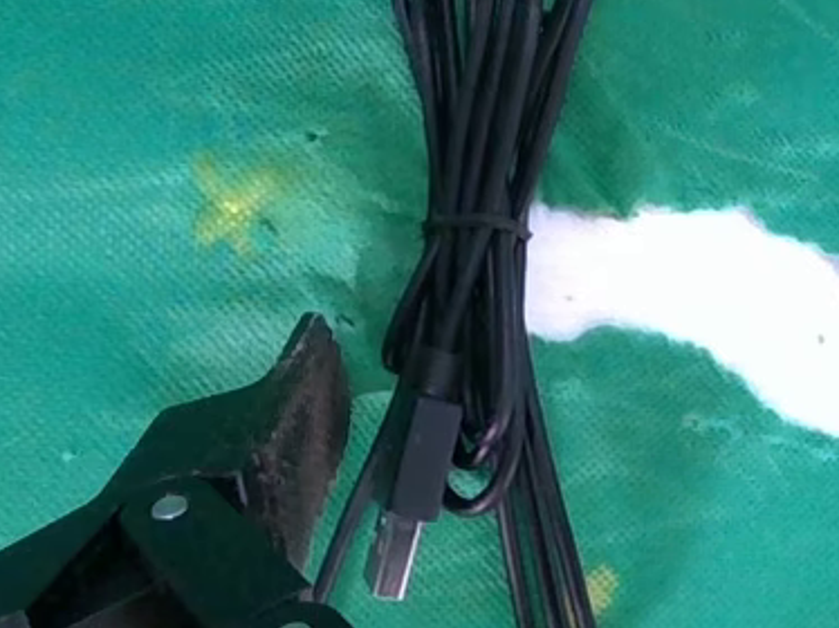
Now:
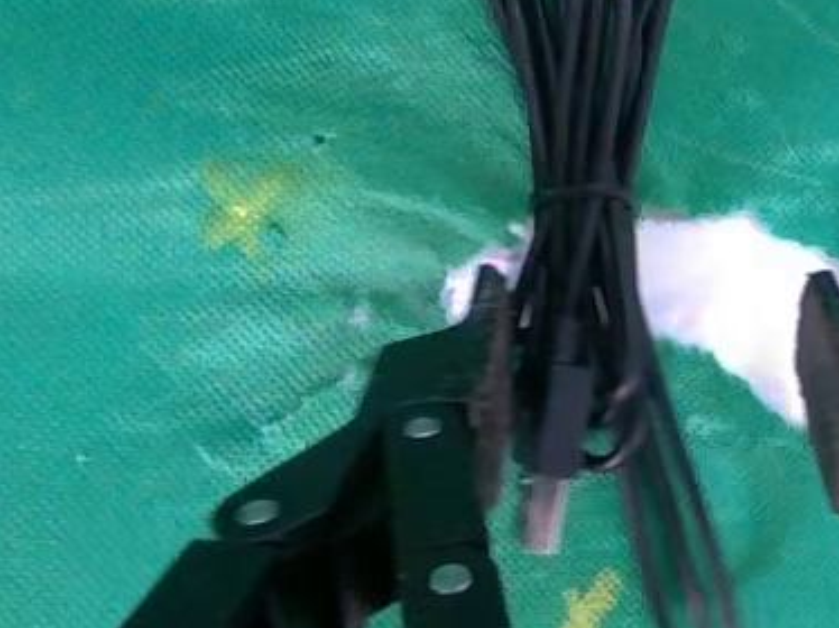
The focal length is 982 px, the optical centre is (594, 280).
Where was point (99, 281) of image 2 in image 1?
[89, 276]
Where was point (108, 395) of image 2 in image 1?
[98, 392]
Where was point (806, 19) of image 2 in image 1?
[803, 13]
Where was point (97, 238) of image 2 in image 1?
[87, 233]
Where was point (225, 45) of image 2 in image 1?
[216, 39]
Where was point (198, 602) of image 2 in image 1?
on the gripper
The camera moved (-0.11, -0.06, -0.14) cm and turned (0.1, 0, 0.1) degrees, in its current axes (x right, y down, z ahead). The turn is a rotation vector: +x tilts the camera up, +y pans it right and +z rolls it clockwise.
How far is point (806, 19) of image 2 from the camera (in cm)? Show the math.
Match in image 1: (803, 13)
Lens distortion: small
With the camera's turn undone = (803, 13) rotated by (-0.1, 0, -0.1) degrees = (802, 14)
Shift in y = 14 - 19 = -5 px, too small to triangulate
Estimated depth ≈ 19.3 cm
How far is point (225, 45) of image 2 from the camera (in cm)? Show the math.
Match in image 1: (216, 39)
Lens distortion: small
With the camera's turn undone = (216, 39) rotated by (-0.1, 0, -0.1) degrees = (216, 41)
Shift in x = 216 - 225 = -9 px, too small to triangulate
Estimated depth ≈ 16.6 cm
